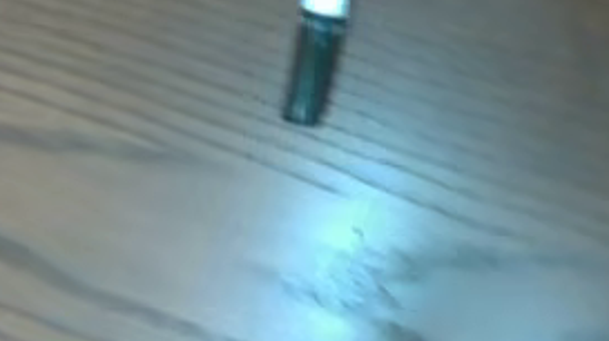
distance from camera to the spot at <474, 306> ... 27 centimetres
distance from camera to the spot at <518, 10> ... 23 centimetres
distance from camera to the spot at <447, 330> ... 27 centimetres
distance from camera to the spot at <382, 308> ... 27 centimetres
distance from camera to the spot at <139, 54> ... 27 centimetres
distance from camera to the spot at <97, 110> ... 27 centimetres
